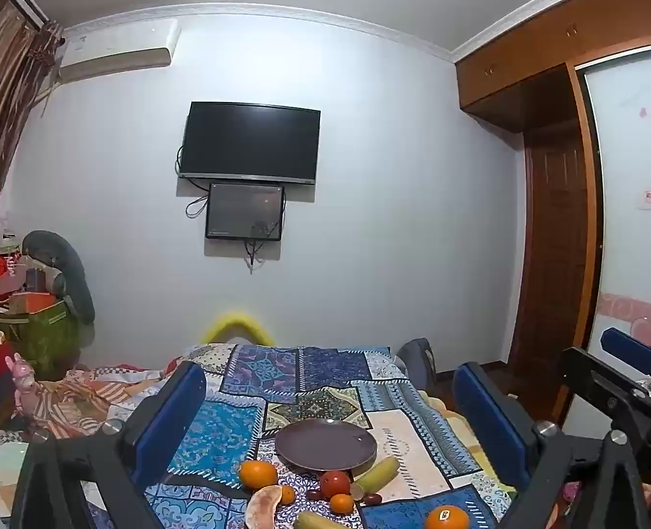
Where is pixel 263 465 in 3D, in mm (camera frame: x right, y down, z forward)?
(-99, 310, 381)

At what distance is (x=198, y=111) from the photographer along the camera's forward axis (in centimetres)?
133.0

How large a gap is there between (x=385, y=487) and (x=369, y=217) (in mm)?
1469

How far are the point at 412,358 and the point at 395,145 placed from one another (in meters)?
1.293

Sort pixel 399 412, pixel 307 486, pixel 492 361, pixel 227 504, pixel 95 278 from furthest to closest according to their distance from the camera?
pixel 492 361
pixel 95 278
pixel 399 412
pixel 307 486
pixel 227 504

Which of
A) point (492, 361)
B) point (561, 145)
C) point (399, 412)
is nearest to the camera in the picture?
point (399, 412)

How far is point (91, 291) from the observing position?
51.22 inches

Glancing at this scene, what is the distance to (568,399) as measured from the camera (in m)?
0.964

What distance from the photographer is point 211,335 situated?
1.500 metres

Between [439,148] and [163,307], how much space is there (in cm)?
195.5

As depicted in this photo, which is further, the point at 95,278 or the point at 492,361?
the point at 492,361

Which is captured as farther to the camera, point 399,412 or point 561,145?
point 561,145

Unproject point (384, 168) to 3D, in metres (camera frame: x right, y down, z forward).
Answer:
(0.347, -0.576, 1.701)

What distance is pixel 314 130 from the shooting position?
150.9 centimetres

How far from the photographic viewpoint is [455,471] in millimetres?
411

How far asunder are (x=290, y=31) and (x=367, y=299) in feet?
5.835

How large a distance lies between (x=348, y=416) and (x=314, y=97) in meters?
1.624

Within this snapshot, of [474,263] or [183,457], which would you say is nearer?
[183,457]

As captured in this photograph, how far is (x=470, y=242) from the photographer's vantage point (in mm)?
1916

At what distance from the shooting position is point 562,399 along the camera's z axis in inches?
38.52

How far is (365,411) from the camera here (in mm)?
652

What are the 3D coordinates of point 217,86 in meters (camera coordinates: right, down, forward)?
(-0.614, -1.016, 1.404)

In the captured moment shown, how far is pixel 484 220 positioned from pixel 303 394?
184.5 cm
